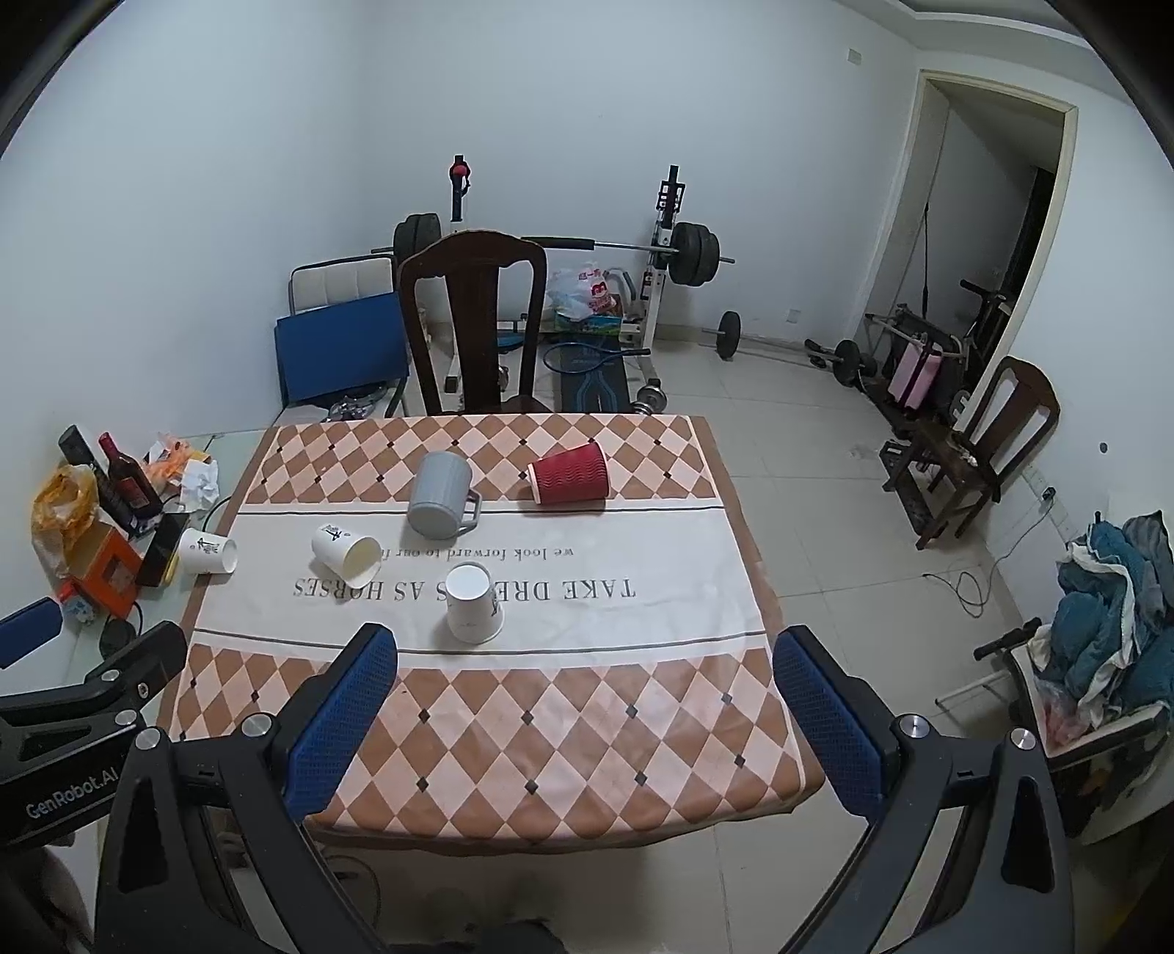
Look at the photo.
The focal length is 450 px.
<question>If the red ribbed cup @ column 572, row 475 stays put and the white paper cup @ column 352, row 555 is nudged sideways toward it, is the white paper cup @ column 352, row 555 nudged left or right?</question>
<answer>Right.</answer>
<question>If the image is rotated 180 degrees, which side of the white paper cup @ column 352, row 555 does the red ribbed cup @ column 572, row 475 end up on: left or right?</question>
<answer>Left.</answer>
